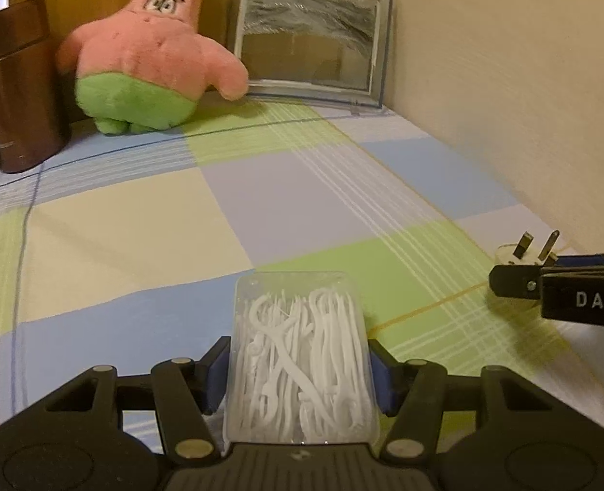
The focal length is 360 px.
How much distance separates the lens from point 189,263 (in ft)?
0.764

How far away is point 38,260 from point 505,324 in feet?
1.119

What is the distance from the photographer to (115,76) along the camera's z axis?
30.5 centimetres

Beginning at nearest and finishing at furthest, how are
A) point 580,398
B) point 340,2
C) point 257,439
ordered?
point 257,439
point 580,398
point 340,2

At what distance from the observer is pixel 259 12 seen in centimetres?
40.3

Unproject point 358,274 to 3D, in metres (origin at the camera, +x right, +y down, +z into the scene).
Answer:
(0.038, 0.019, 0.238)

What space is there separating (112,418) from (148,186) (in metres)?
0.266

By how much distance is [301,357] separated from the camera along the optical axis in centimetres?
12.9

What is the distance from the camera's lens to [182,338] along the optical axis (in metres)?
0.190

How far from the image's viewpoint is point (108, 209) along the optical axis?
0.886ft

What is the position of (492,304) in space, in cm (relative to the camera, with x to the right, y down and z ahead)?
(13.3, 4.0, 22.5)

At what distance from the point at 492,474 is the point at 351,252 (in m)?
0.210

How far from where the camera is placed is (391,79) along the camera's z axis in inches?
18.56

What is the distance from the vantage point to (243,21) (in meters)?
0.409

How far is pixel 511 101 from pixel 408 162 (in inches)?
5.41

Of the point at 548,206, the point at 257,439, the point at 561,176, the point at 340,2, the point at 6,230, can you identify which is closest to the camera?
the point at 257,439

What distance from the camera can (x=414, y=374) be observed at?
0.329 feet

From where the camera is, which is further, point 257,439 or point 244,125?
point 244,125

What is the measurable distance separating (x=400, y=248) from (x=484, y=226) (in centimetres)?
9.7

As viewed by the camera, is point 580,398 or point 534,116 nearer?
point 580,398

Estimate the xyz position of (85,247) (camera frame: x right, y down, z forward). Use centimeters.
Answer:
(-16.2, 0.0, 23.5)

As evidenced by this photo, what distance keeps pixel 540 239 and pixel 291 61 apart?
1.197 feet

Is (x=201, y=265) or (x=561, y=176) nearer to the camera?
(x=201, y=265)
